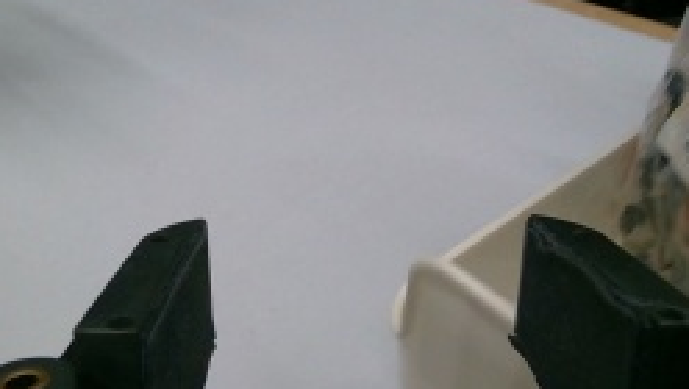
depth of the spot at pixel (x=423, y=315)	15 cm
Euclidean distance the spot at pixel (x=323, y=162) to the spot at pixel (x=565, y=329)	24 cm
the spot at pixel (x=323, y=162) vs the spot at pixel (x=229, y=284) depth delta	7 cm
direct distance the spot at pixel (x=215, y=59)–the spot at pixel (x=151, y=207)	16 cm
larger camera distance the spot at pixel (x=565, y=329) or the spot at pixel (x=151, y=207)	the spot at pixel (x=151, y=207)
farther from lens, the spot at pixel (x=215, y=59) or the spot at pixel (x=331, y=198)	the spot at pixel (x=215, y=59)
